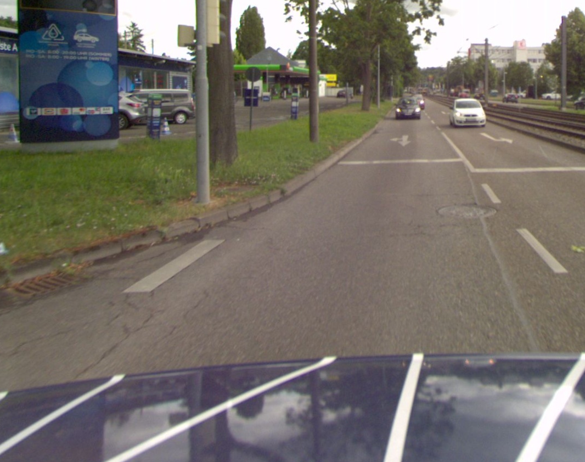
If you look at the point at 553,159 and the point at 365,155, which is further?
the point at 365,155

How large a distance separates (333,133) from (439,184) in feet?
32.9

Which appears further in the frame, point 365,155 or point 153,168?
point 365,155

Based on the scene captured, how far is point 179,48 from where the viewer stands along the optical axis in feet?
24.4

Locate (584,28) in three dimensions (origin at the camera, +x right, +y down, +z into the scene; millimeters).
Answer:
(33130, -22111, 48103)

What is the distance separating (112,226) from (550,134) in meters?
13.9

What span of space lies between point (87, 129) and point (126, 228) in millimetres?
8080

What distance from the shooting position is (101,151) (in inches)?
565

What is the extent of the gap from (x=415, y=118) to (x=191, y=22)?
29246 millimetres

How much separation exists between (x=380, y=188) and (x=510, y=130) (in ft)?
40.7

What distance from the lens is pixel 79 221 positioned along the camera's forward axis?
726 centimetres

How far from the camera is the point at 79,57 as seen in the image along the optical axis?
13.5 metres

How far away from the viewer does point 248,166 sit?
10.7 meters

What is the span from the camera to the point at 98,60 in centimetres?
1370

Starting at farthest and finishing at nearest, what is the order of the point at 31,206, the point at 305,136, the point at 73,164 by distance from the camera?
the point at 305,136 → the point at 73,164 → the point at 31,206

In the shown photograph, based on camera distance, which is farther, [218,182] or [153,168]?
[153,168]

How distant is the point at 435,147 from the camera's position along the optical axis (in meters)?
14.5

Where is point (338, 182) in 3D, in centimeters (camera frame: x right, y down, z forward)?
(98, -94, 1037)

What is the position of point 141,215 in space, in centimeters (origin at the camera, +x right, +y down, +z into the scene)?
(-196, -28, 781)

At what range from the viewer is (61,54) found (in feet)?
43.8

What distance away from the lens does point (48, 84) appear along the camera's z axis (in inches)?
531

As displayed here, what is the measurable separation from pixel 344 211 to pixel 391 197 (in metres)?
1.15

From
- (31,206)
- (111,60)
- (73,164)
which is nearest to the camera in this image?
(31,206)
